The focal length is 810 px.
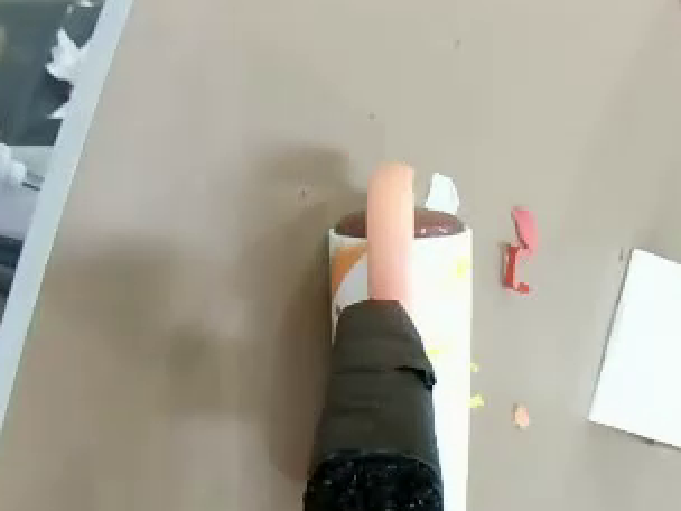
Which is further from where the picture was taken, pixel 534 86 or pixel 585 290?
pixel 585 290

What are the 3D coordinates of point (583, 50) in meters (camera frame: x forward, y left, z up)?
(0.379, -0.118, 0.102)

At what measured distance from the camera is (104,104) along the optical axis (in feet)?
0.654

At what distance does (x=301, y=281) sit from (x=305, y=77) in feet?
0.212

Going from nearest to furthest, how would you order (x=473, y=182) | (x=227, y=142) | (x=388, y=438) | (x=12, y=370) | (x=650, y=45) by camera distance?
(x=388, y=438), (x=12, y=370), (x=227, y=142), (x=473, y=182), (x=650, y=45)

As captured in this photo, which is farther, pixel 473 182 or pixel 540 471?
pixel 540 471

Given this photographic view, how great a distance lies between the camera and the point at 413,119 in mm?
290

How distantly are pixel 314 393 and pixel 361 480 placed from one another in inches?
6.73

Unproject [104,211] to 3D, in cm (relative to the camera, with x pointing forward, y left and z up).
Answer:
(20.4, 6.1, 1.2)

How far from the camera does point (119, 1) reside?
0.665 feet

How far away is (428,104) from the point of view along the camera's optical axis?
296 millimetres

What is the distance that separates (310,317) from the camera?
0.265m

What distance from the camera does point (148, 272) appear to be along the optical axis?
0.216 metres

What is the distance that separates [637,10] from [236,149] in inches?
11.61

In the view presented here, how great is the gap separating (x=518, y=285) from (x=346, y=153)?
0.126m

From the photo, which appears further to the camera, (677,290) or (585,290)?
(677,290)

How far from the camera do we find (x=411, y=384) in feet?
0.426

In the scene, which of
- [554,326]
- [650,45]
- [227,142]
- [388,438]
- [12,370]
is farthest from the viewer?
[650,45]

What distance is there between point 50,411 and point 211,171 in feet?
0.262

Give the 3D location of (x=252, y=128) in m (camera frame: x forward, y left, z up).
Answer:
(0.236, 0.026, 0.037)

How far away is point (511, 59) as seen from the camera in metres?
0.334

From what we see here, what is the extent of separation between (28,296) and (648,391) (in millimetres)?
361

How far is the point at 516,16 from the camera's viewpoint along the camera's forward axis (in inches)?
13.08
